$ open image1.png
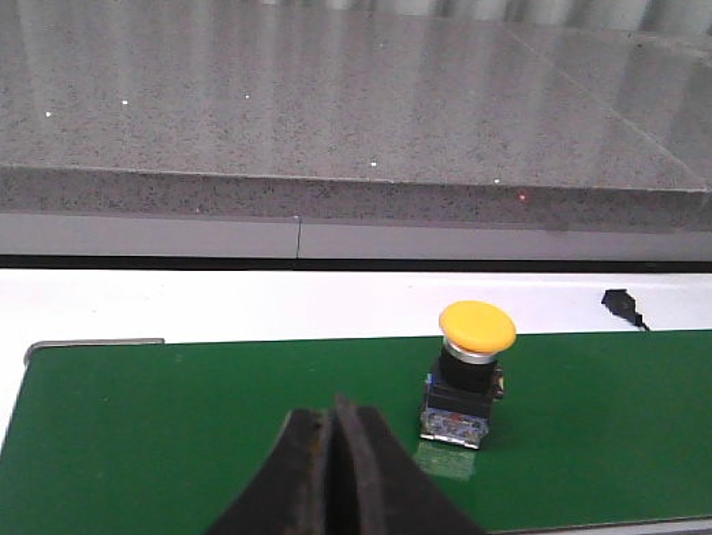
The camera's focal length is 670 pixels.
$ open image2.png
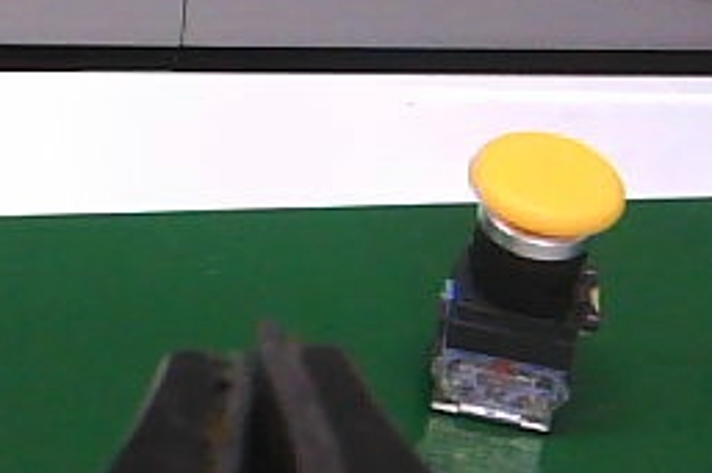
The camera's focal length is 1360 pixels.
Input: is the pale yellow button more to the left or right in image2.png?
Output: Right
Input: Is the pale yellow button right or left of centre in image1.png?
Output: Right
